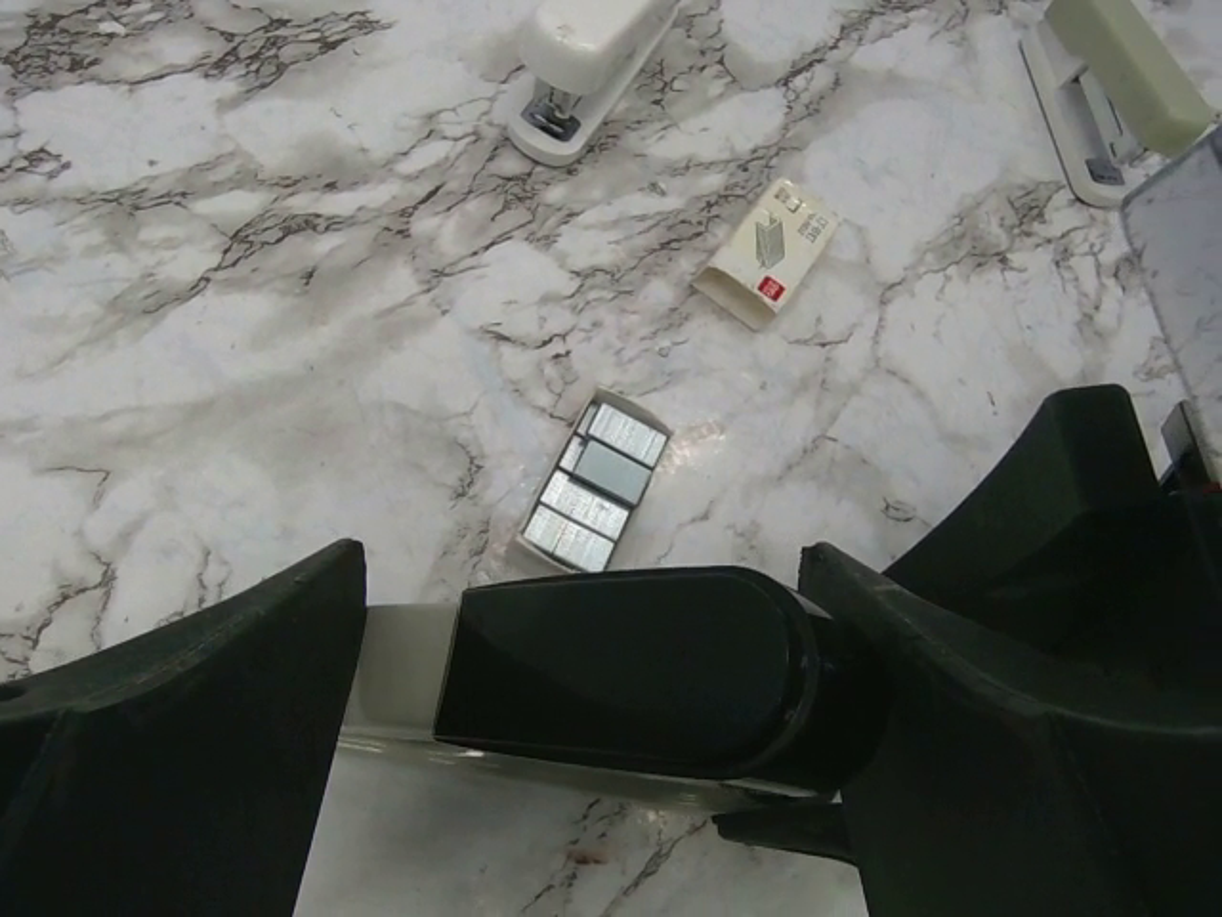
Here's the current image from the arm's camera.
What's the minimum gripper opening that fits around the small white staple box? Use inches. Roughly is fine. Answer in JSON. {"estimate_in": 1}
For this photo, is the white oblong block or the black stapler closer to the camera? Answer in JSON. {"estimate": "black stapler"}
between the small white staple box and the beige bar which is further from camera
Answer in JSON. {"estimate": "beige bar"}
